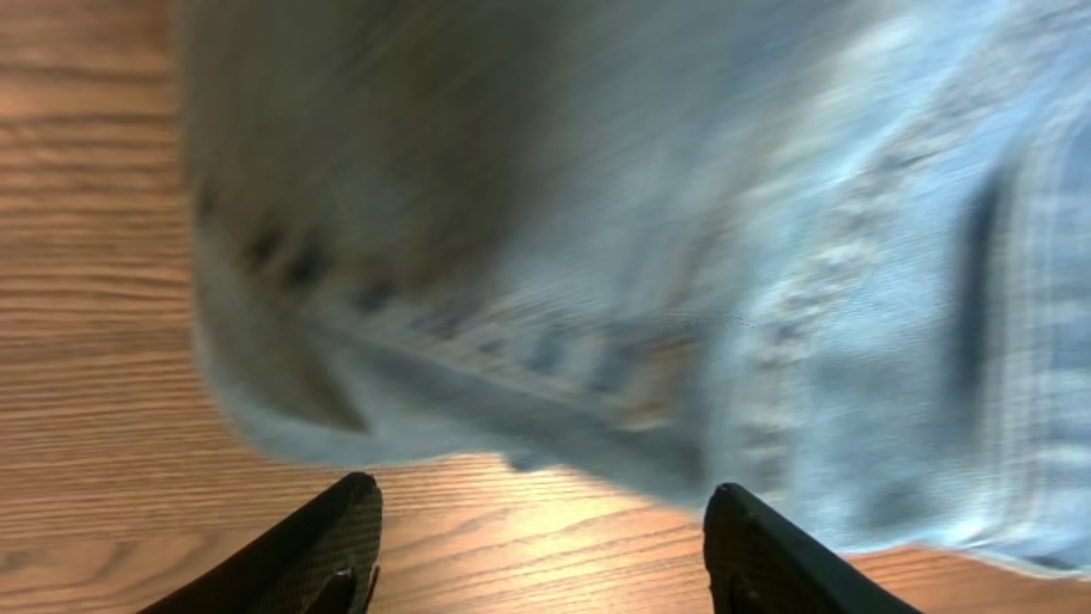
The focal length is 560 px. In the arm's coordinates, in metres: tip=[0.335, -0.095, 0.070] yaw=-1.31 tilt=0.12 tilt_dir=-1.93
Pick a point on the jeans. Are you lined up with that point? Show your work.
Jeans: at (657, 244)
Spot straight below the gripper: (520, 297)
Error right in the image: about 0.038 m
Error up in the image: about 0.015 m
Image right, in the arm's axes = (cos(yaw), sin(yaw)) = (cos(-1.31), sin(-1.31)) = (0.258, -0.966)
Image up, in the arm's axes = (-sin(yaw), cos(yaw)) = (0.966, 0.258)
Move = error right * image right + error up * image up = 0.038 * (0.258, -0.966) + 0.015 * (0.966, 0.258) = (0.024, -0.033) m
Goal = tip + move = (0.335, -0.095) + (0.024, -0.033) = (0.359, -0.128) m
Length of the move = sqrt(0.024^2 + (-0.033)^2) = 0.041 m
Lined up (within 0.02 m)? 0.041 >= 0.02, so no
